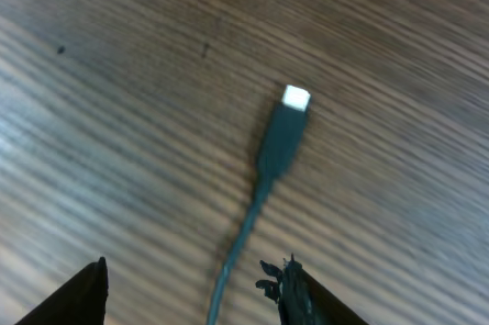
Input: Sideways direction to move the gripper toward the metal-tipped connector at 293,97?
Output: Right.
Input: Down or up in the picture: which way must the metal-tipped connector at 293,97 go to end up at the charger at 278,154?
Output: Down.
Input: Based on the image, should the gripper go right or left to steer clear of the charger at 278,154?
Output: Left.
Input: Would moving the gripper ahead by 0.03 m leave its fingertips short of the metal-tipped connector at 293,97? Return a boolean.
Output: True
